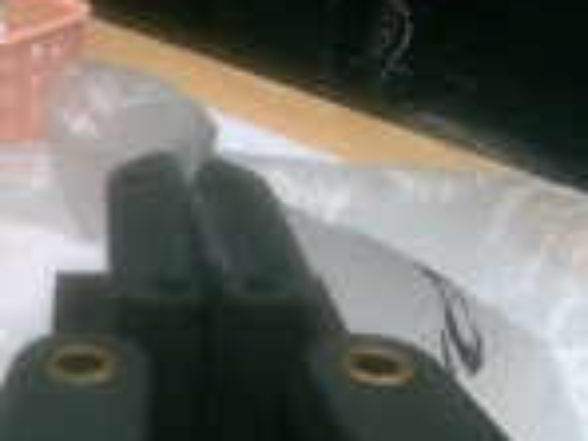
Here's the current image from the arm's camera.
What is the depth value of the spot at pixel (145,13)?
63.2 in
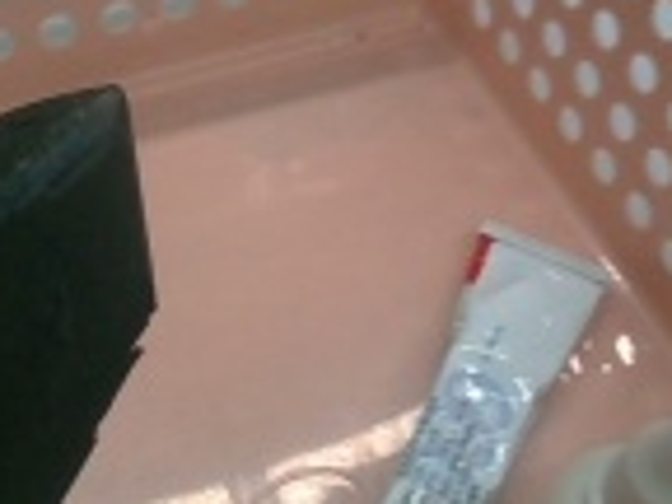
What is the depth value of the tube at (450,478)?
7.8 in
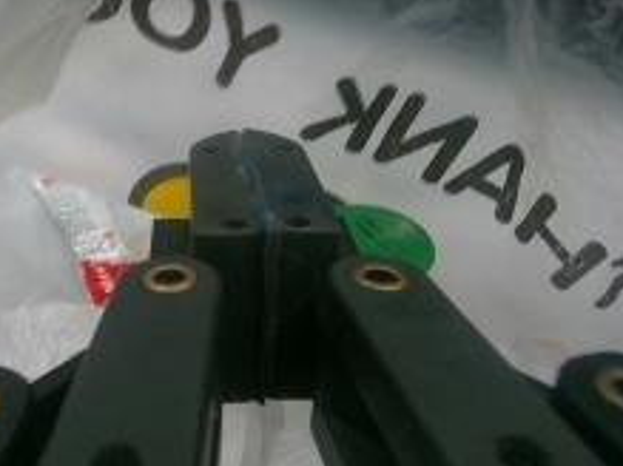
What is the depth value of the spot at pixel (146,379)?
2.4 in
